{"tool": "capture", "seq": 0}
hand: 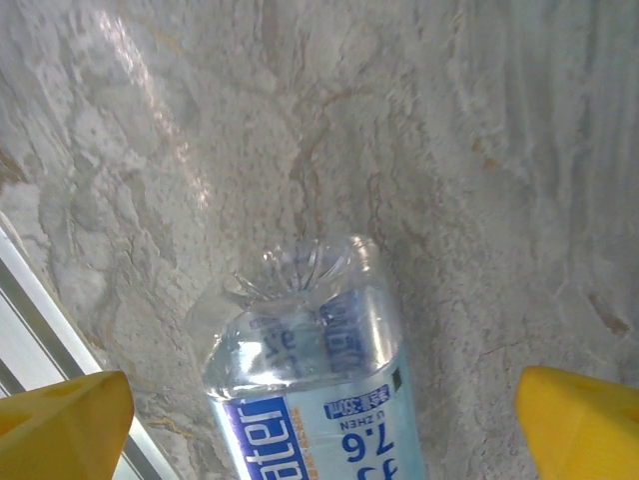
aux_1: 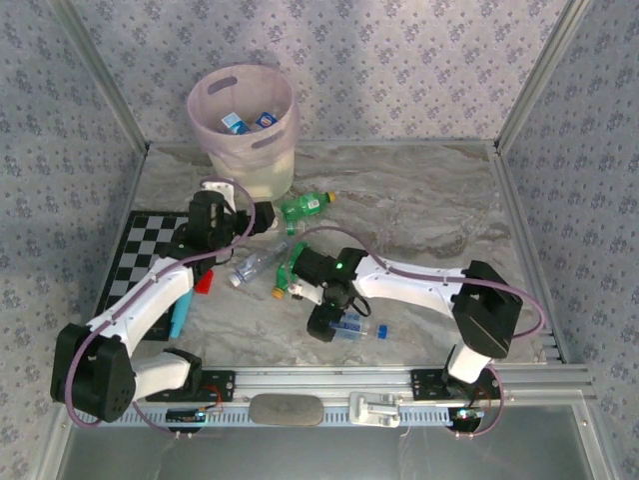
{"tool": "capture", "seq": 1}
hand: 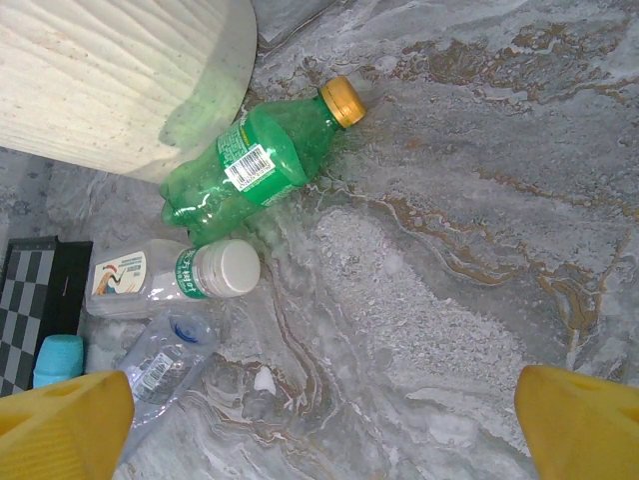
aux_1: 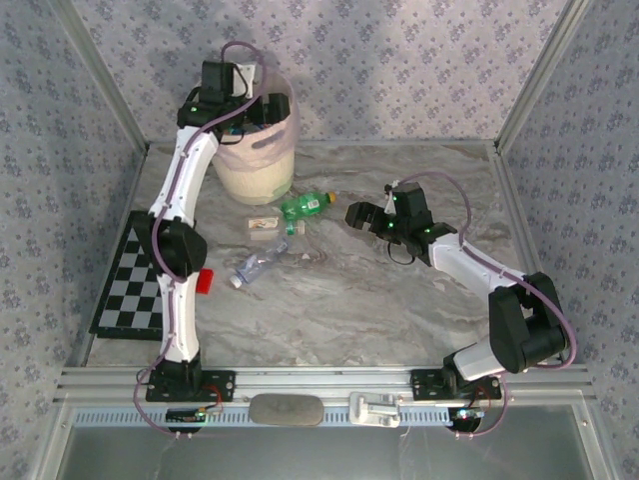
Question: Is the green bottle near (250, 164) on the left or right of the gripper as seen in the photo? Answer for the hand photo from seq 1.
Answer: Left

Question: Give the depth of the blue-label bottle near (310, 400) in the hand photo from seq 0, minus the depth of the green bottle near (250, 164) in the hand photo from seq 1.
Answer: -0.153 m

